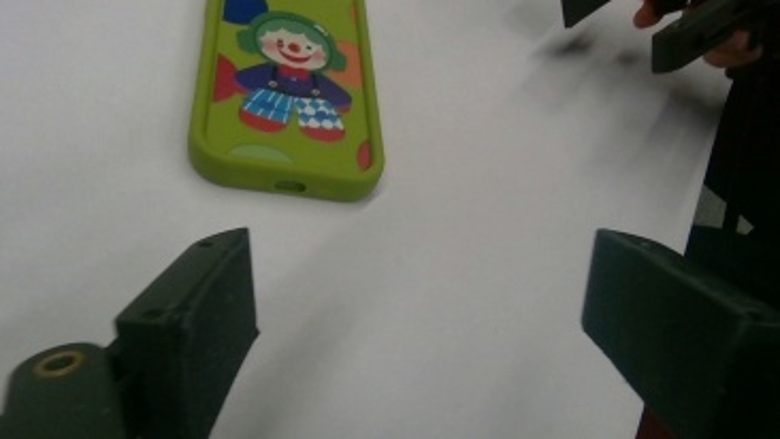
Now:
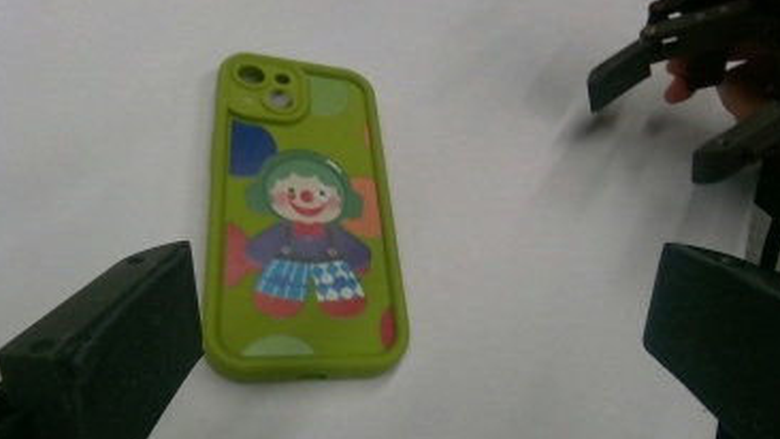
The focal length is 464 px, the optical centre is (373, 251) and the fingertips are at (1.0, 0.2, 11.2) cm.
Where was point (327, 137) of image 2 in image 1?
[315, 6]
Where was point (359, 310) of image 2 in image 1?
[338, 138]
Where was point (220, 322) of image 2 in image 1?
[207, 127]
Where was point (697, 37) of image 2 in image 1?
out of view
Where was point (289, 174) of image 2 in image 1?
[279, 29]
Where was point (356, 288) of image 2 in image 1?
[337, 122]
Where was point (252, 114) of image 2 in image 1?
out of view
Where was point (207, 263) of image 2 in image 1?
[198, 80]
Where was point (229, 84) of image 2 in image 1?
out of view
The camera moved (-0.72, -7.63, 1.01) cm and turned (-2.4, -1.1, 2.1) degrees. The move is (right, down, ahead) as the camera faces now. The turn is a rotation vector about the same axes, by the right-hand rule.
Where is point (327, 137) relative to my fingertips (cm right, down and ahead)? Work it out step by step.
Same point in image 1: (315, 6)
Lens distortion: small
Corrected for the turn = (315, 6) rotated by (2.4, 1.1, -2.1) degrees = (313, -17)
Shift in y = -17 - 137 = -154 px
Pixels from centre = -17 - 251 = -268 px
Depth = (focal length * move down - pixels from centre * move ahead) / shift = (464 * (-7.63) - (-268) * 1.01) / (-154) = (-3540.32 - (-270.68)) / (-154) = -3269.64 / (-154) = 21.2 cm
Right of the camera = (x - centre x) * depth / focal length = (327 - 373) * 21.2 / 464 = -2.1 cm
Down from the camera = (y - centre y) * depth / focal length = (137 - 251) * 21.2 / 464 = -5.2 cm
Offset = (right, down, depth) - fingertips = (-2.1, -5.2, 21.2) - (1.0, 0.2, 11.2) = (-3.1, -5.4, 10.0) cm
Is that point where the fingertips would close? no
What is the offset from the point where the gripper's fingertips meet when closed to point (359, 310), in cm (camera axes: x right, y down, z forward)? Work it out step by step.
Same point in image 1: (338, 138)
Lens distortion: small
Corrected for the turn = (338, 138) rotated by (2.4, 1.1, -2.1) degrees = (342, 119)
Shift in y = 119 - 310 = -191 px
Pixels from centre = 119 - 251 = -132 px
Depth = (focal length * move down - pixels from centre * move ahead) / shift = (464 * (-7.63) - (-132) * 1.01) / (-191) = (-3540.32 - (-133.32)) / (-191) = -3407 / (-191) = 17.8 cm
Right of the camera = (x - centre x) * depth / focal length = (359 - 373) * 17.8 / 464 = -0.5 cm
Down from the camera = (y - centre y) * depth / focal length = (310 - 251) * 17.8 / 464 = 2.3 cm
Offset = (right, down, depth) - fingertips = (-0.5, 2.3, 17.8) - (1.0, 0.2, 11.2) = (-1.5, 2.1, 6.6) cm
Is that point where the fingertips would close? no
